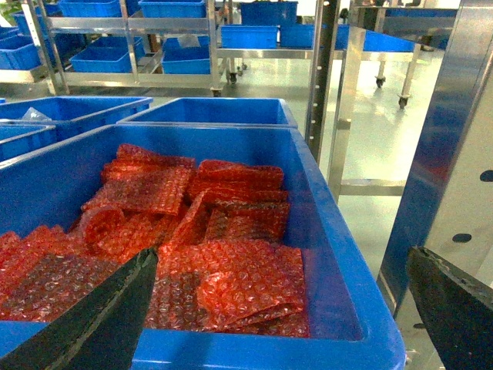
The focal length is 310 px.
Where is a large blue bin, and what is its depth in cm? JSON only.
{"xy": [187, 111], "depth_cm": 98.6}
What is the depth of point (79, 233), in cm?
34.0
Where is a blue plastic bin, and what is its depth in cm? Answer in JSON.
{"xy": [19, 139], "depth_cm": 47.5}
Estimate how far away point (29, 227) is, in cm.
35.2
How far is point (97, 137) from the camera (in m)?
0.491
